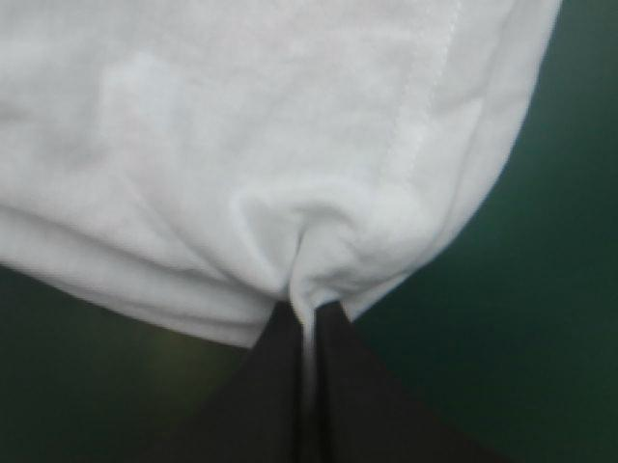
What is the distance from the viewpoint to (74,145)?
0.107 meters

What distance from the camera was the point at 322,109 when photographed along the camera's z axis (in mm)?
110

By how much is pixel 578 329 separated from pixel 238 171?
87 millimetres

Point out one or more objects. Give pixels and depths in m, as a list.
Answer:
- T-shirt (242, 126): 0.109 m

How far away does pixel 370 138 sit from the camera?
4.32 inches

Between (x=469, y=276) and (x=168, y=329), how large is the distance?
2.82 inches

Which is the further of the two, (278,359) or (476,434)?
(476,434)

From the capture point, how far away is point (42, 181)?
106 mm

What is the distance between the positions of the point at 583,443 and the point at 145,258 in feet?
0.375

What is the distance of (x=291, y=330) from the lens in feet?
0.322

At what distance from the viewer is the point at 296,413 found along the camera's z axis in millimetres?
87

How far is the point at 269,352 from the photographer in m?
0.089

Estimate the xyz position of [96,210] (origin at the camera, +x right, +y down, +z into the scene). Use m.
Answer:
(-0.046, 0.001, 0.106)

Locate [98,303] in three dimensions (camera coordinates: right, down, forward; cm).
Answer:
(-4.8, 2.2, 11.2)

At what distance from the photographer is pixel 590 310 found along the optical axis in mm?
112
